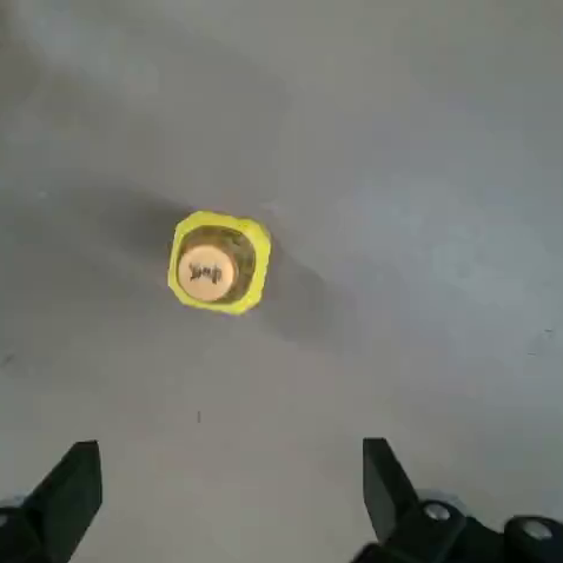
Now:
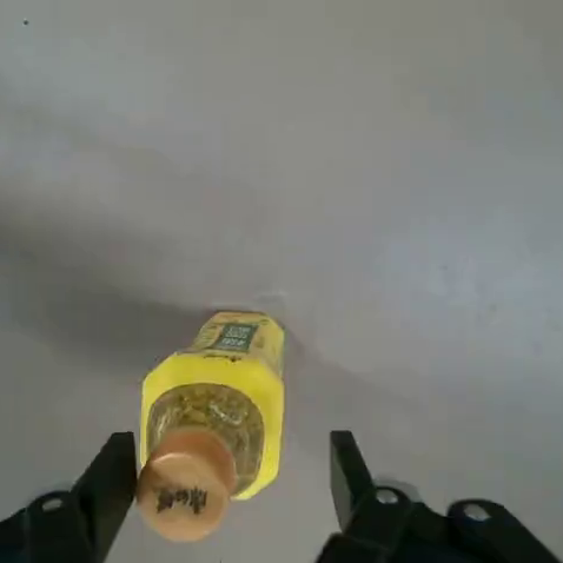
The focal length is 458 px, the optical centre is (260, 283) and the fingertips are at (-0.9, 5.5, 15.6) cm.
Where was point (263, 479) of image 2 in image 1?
[250, 298]
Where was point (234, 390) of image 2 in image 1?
[242, 233]
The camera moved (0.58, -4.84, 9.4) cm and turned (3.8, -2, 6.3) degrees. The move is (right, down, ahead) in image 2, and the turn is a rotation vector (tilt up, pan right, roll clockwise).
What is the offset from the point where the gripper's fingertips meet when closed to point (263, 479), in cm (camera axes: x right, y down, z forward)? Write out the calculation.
Same point in image 1: (250, 298)
Lens distortion: small
Corrected for the turn = (250, 298) rotated by (-3.8, 2, -6.3) degrees = (269, 329)
Parallax in y = 329 − 479 = -150 px
Pixels from centre = 329 − 283 = 46 px
Depth = (focal length × move down − pixels from centre × move ahead) ÷ parallax = (458 × (-4.84) − 46 × 9.4) ÷ (-150) = (-2216.72 − 432.4) ÷ (-150) = -2649.12 ÷ (-150) = 17.7 cm
Right of the camera = (x − centre x) × depth ÷ focal length = (263 − 260) × 17.7 ÷ 458 = 0.1 cm
Down from the camera = (y − centre y) × depth ÷ focal length = (479 − 283) × 17.7 ÷ 458 = 7.6 cm
From the fingertips = (right, down, depth) − fingertips = (0.1, 7.6, 17.7) − (-0.9, 5.5, 15.6) = (1.0, 2.1, 2.1) cm
Between the fingers? no
